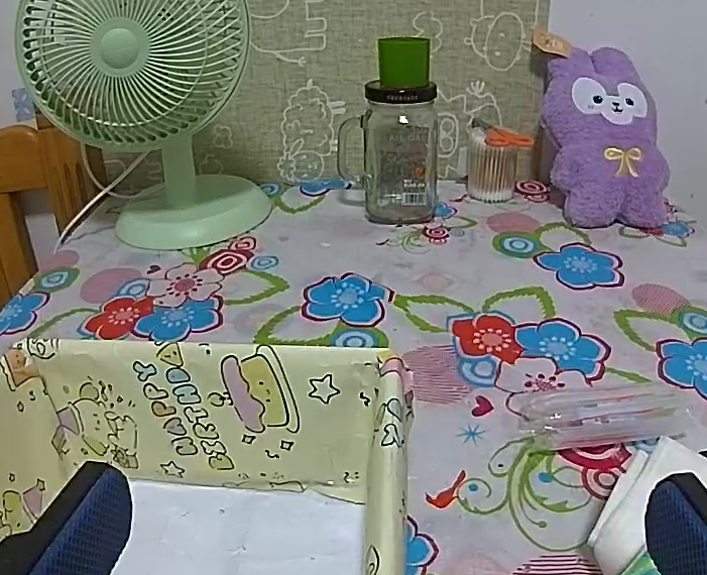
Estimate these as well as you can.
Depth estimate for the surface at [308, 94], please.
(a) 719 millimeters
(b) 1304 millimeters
a

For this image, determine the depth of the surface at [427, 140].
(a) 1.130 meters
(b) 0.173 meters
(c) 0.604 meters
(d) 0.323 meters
c

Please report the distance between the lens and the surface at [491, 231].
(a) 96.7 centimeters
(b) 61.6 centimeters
b

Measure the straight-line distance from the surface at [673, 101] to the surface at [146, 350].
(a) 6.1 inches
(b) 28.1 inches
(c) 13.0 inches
b

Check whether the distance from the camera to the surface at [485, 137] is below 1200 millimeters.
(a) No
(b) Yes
b

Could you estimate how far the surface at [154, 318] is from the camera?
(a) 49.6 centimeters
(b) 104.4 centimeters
a

